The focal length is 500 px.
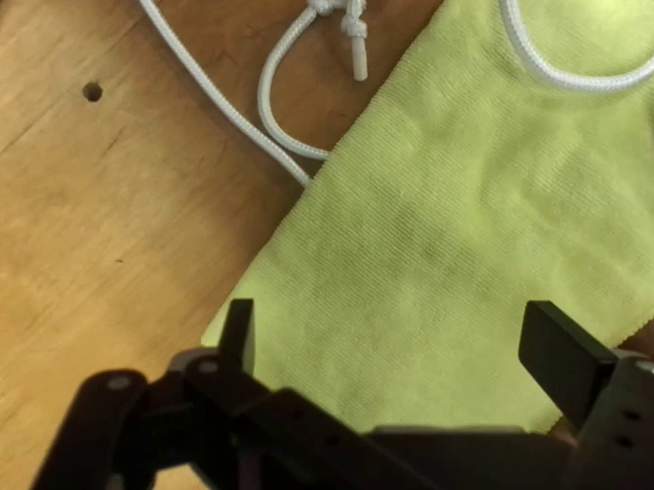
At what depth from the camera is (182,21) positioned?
23.9cm

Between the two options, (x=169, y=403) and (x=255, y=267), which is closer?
(x=169, y=403)

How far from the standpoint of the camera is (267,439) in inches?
3.39

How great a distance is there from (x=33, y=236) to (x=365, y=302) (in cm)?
16.7

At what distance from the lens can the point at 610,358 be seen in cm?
12.8

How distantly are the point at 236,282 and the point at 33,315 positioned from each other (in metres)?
0.103

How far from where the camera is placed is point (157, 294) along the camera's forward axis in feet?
0.795

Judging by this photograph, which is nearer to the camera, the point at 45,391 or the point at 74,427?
the point at 74,427

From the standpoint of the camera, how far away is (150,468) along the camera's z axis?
110 millimetres

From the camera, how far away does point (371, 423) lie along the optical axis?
249 millimetres

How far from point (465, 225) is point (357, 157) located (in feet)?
0.198

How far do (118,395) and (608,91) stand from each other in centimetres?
22.9

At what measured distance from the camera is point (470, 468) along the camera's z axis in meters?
0.088

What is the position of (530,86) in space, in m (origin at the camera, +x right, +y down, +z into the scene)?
(0.092, -0.072, 0.235)

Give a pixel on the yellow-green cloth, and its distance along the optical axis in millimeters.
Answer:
(437, 225), 239 millimeters

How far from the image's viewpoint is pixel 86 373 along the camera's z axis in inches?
9.54

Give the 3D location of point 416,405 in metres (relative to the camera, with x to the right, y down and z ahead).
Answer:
(0.044, 0.079, 0.249)
